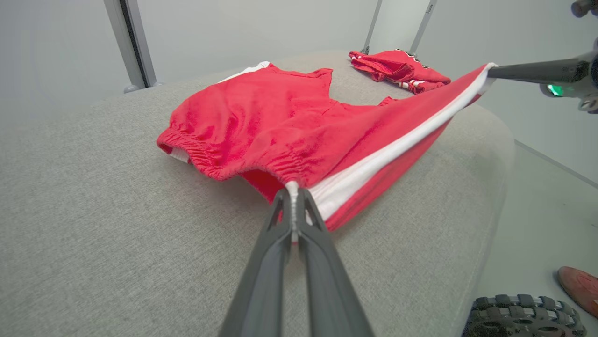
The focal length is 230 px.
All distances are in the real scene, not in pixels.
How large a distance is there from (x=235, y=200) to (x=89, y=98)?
0.61 meters

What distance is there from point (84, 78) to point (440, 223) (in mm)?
771

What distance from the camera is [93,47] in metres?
0.50

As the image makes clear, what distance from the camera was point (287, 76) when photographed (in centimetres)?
38.1

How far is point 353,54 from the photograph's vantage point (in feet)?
1.80

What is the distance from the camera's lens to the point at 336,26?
975 millimetres

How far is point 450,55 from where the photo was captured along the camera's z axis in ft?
3.35

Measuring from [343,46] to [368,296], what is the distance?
1161 millimetres

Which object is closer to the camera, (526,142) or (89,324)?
(89,324)

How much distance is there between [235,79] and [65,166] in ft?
0.74

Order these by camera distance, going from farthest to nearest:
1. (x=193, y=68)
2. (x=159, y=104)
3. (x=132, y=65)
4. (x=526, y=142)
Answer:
(x=526, y=142), (x=193, y=68), (x=132, y=65), (x=159, y=104)

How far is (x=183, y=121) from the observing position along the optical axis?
0.748 feet

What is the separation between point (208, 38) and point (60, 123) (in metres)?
0.52

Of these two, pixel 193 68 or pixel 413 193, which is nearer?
pixel 413 193

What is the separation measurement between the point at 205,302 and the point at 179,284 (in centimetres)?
2.2

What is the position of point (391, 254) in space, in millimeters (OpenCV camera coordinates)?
(85, 70, 205)

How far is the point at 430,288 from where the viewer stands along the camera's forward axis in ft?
0.62

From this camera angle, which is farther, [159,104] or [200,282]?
[159,104]

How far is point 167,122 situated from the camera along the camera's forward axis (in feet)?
0.91

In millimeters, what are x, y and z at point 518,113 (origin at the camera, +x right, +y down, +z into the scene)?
(987, -286, 974)

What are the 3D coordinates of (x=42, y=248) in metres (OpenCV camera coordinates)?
(-0.185, 0.052, 0.155)

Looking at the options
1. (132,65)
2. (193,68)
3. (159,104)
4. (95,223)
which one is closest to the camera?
(95,223)

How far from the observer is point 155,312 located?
0.14 metres
